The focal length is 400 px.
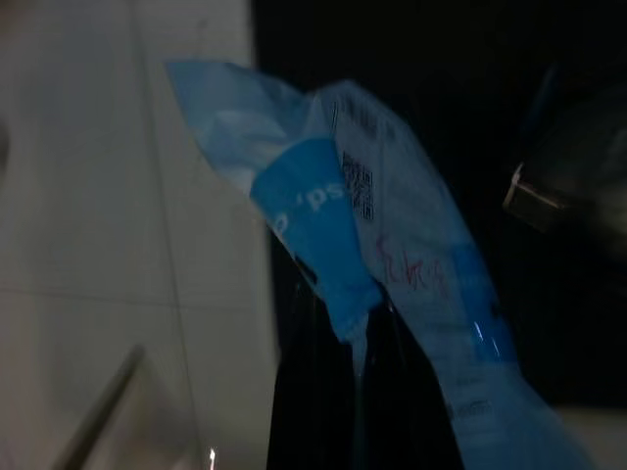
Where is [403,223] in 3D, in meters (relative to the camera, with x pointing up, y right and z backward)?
(0.003, 0.030, -0.141)

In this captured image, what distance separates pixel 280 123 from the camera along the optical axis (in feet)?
0.295

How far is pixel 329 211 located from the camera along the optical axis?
0.276 ft

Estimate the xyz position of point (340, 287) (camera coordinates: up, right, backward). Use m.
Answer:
(-0.010, 0.005, -0.078)

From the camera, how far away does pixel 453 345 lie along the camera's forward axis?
137 mm

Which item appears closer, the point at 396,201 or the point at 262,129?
the point at 262,129

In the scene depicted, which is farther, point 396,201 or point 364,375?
point 396,201

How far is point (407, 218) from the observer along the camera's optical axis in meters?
0.144

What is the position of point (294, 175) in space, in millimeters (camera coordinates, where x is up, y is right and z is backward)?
(13, -5, -88)

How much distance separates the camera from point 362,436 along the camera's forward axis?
0.069 meters

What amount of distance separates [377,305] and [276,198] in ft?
0.103

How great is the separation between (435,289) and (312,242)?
3.00 inches

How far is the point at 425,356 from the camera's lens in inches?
3.18

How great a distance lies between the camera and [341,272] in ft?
0.260

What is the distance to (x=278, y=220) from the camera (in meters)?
0.085

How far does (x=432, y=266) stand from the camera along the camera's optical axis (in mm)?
146

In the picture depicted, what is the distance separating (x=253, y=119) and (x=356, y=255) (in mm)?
40

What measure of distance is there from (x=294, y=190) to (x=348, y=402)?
0.145ft
